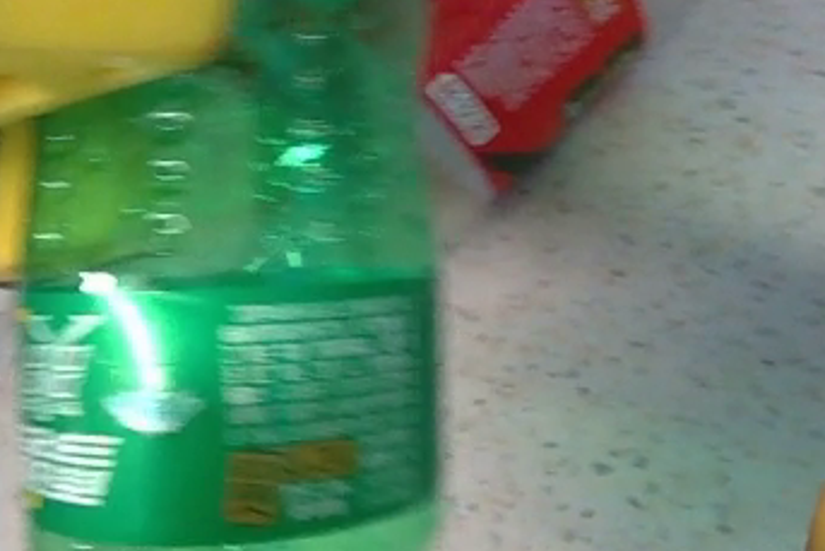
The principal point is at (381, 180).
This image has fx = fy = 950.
Give me the position of the green bottle, taking the gripper's closed fingertip point as the reference, in meters along the camera axes (x forward, y left, z up).
[0.026, 0.020, 0.019]
Locate the green label relative to the gripper fingertips. Express the answer as x, y, z in meters on the camera axes x forward, y left, z up.
[0.024, 0.019, 0.006]
